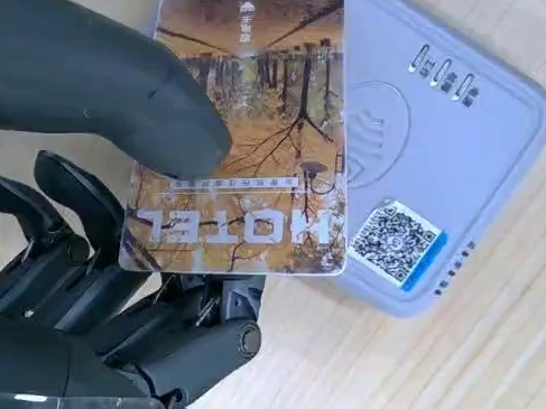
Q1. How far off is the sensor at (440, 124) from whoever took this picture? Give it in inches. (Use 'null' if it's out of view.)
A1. Around 6.4 inches.

